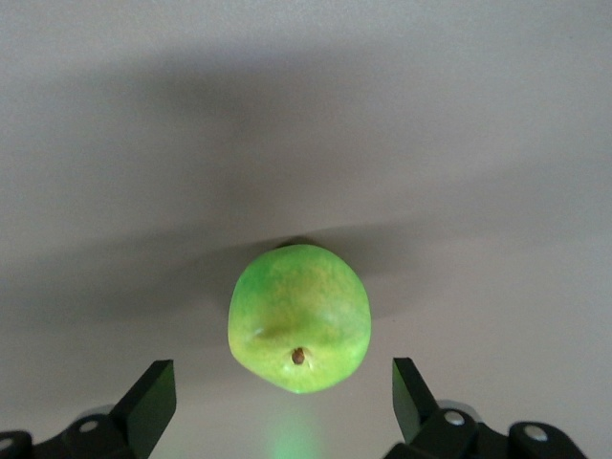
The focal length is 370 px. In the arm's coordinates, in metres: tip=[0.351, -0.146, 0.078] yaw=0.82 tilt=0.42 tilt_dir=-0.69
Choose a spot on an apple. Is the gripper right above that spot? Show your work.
Apple: at (299, 317)
Where the gripper would land: (284, 332)
Offset right in the picture ≈ 0.007 m
Offset up in the picture ≈ 0.007 m
Picture right, in the arm's axes = (cos(yaw), sin(yaw)) = (cos(0.82), sin(0.82)) = (0.682, 0.731)
Picture up, in the arm's axes = (-sin(yaw), cos(yaw)) = (-0.731, 0.682)
Move = offset right × picture right + offset up × picture up = 0.007 × (0.682, 0.731) + 0.007 × (-0.731, 0.682) = (0.000, 0.010) m
Goal = tip + move = (0.351, -0.146) + (0.000, 0.010) = (0.351, -0.136) m
Length of the move = √(0.000² + 0.010²) = 0.010 m
Lined up (within 0.02 m)? 0.010 < 0.02, so yes
